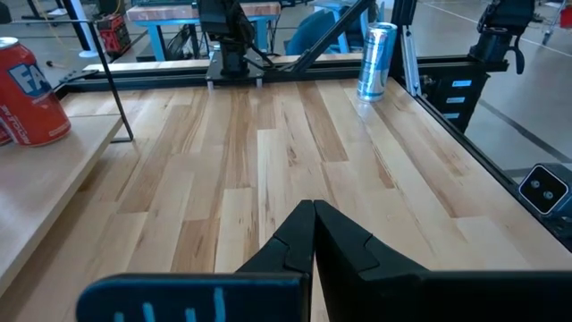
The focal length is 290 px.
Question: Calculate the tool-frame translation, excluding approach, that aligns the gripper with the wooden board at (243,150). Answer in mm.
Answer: Left: 80 millimeters / down: 78 millimeters

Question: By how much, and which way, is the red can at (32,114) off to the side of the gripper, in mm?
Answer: Left: 324 millimeters

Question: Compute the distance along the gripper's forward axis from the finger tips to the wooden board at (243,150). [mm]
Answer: 329 millimeters

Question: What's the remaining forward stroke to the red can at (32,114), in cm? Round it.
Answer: 25 centimeters

